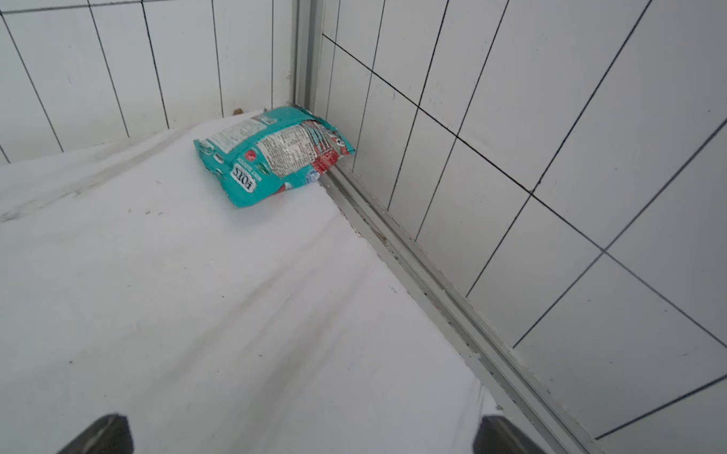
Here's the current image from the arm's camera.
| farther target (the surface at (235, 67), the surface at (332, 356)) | The surface at (235, 67) |
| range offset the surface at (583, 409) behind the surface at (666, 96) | 8.3 centimetres |
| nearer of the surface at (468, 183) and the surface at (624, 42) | The surface at (624, 42) |
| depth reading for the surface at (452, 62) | 34.6 centimetres |
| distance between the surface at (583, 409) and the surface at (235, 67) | 49.7 centimetres |
